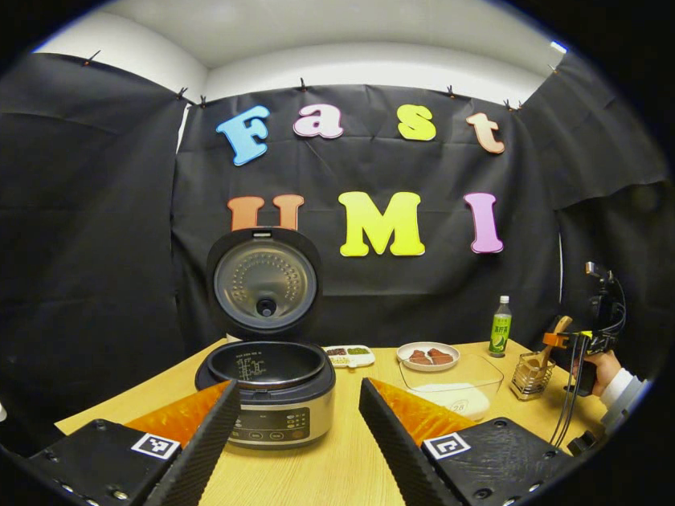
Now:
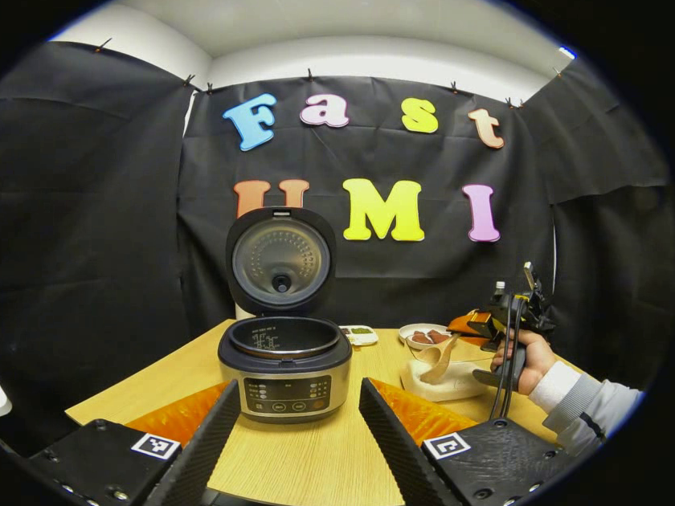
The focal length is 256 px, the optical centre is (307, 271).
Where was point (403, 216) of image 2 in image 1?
[402, 229]
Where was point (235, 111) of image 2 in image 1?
[228, 124]
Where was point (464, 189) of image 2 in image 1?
[466, 198]
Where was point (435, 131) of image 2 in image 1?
[433, 138]
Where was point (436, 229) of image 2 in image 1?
[437, 242]
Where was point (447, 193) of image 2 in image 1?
[447, 203]
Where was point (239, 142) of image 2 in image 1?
[233, 157]
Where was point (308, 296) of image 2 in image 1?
[294, 320]
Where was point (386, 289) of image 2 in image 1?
[385, 306]
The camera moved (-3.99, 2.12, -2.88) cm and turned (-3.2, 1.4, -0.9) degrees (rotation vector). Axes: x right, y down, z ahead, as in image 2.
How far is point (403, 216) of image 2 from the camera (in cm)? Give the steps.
Same point in image 1: (402, 229)
Lens distortion: too large to triangulate
Depth by eye ≈ 94.6 cm
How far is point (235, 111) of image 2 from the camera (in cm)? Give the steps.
Same point in image 1: (228, 124)
Lens distortion: too large to triangulate
Depth by eye ≈ 95.8 cm
